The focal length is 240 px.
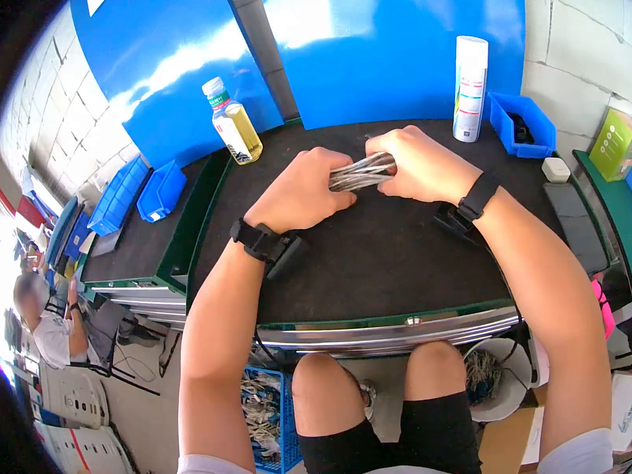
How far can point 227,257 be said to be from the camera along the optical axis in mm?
256

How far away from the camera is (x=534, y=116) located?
0.272m

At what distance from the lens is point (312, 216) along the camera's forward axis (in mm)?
276

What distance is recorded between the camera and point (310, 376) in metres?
0.463

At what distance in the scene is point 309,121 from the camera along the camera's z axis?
0.492 meters

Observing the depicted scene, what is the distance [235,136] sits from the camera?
452 millimetres

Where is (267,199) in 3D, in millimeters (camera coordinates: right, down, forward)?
(-54, -42, 266)

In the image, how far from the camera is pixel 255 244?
25.1 centimetres

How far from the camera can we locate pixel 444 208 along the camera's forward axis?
0.261m

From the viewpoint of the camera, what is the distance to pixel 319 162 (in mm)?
270

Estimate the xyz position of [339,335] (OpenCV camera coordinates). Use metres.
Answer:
(0.042, 0.191, 0.442)

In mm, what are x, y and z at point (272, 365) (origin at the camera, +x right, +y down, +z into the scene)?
(-202, 541, 924)
